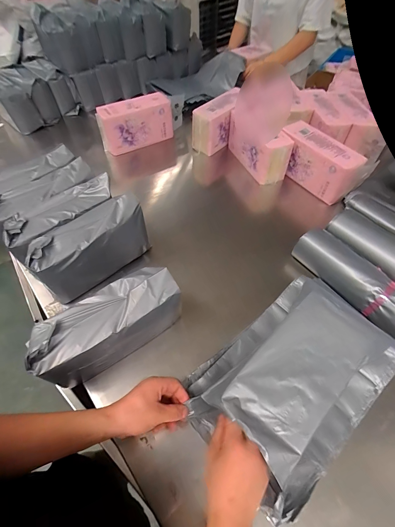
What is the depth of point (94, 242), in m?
0.550
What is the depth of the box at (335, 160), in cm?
81.7
